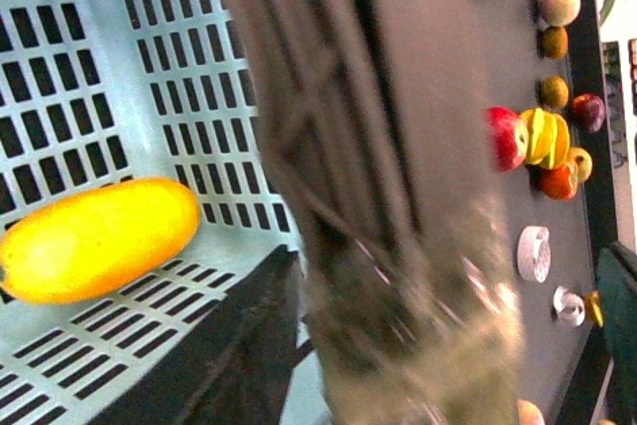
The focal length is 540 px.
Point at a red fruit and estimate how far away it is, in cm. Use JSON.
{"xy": [557, 183], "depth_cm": 104.6}
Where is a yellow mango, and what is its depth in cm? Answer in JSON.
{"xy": [88, 244], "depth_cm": 27.5}
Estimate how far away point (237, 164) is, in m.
0.332
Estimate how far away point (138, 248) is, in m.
0.299
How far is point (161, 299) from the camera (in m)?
0.316
